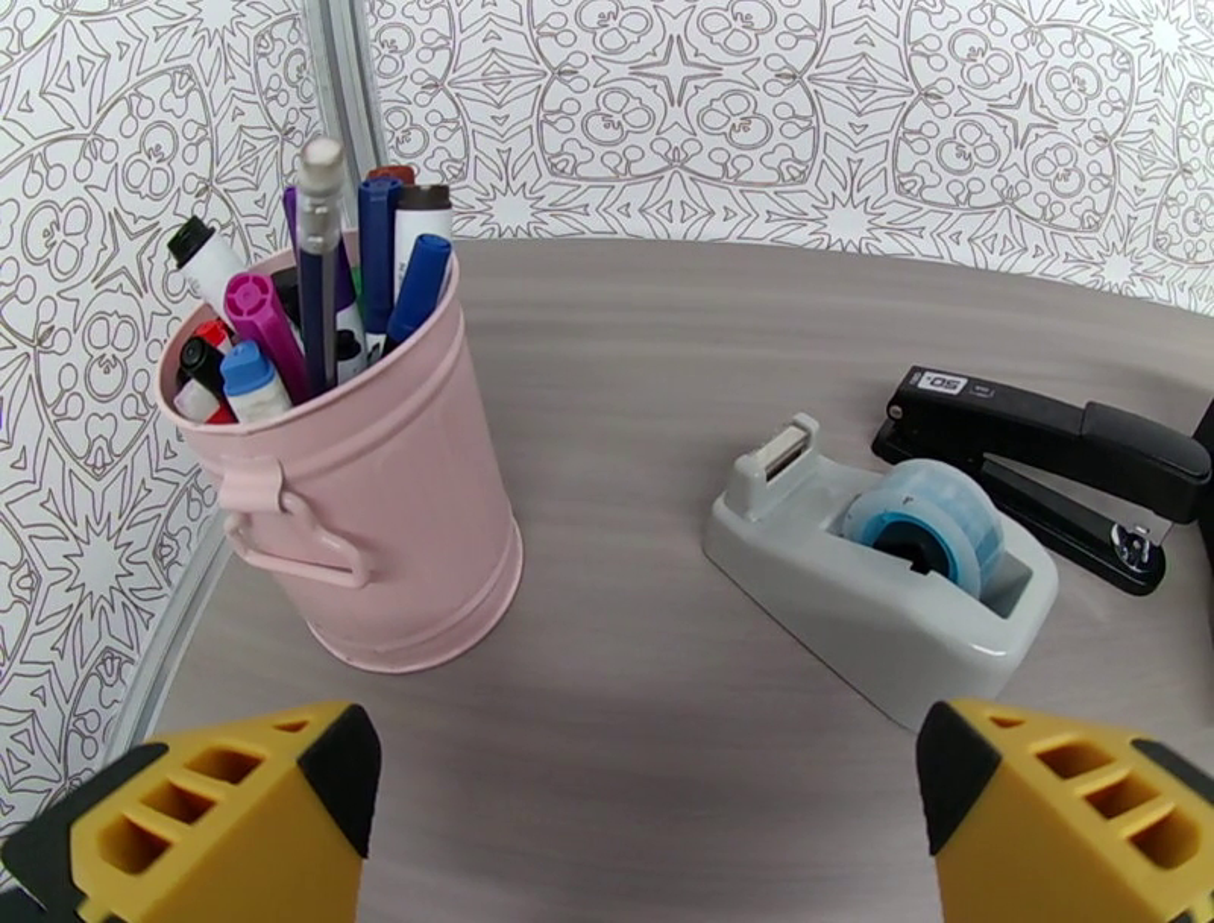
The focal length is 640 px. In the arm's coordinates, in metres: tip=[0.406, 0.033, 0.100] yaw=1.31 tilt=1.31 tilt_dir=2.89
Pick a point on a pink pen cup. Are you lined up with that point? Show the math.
Pink pen cup: pixel (386, 501)
Going straight down, the gripper lands at: (642, 859)
Error right in the image ≈ -0.061 m
Error up in the image ≈ 0.067 m
Image right, in the arm's axes = (cos(yaw), sin(yaw)) = (cos(1.31), sin(1.31)) = (0.258, 0.966)
Image up, in the arm's axes = (-sin(yaw), cos(yaw)) = (-0.966, 0.258)
Move = error right × image right + error up × image up = -0.061 × (0.258, 0.966) + 0.067 × (-0.966, 0.258) = (-0.080, -0.042) m
Target = tip + move = (0.406, 0.033) + (-0.080, -0.042) = (0.326, -0.009) m
Length of the move = √((-0.080)² + (-0.042)²) = 0.090 m
Lined up (within 0.02 m)? 0.090 ≥ 0.02, so no
